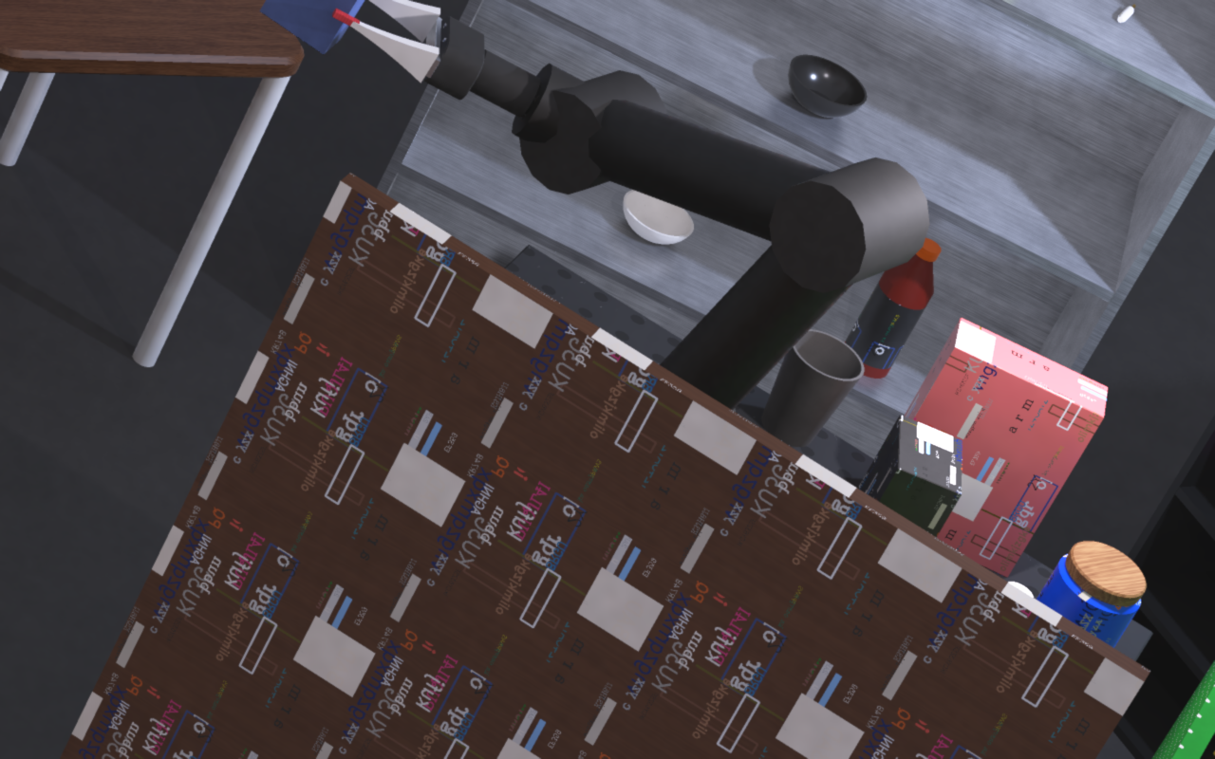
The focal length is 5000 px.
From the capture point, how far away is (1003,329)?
245.20 inches

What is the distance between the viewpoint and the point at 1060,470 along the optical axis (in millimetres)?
4869

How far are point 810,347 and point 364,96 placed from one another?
1755mm

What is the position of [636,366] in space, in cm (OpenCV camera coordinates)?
(2.3, -1.0, 400.9)

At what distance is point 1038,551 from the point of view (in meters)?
6.42

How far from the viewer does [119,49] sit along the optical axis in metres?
5.51

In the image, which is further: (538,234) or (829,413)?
(538,234)

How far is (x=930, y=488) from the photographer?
467.9 cm

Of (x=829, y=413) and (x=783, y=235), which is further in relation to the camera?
(x=829, y=413)

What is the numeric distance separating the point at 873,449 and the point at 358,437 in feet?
7.48

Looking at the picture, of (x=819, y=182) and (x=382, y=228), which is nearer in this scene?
(x=382, y=228)

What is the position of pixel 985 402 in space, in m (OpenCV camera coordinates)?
(0.366, 0.023, 4.845)

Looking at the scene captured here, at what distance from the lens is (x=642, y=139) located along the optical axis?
472.7 centimetres

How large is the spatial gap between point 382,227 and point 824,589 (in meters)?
0.46

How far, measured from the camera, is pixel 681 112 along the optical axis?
616.8cm

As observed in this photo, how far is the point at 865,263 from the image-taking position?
445.3cm

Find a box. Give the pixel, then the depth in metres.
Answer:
[1005, 437], 4.860 metres

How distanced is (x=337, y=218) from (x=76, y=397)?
1.78 metres
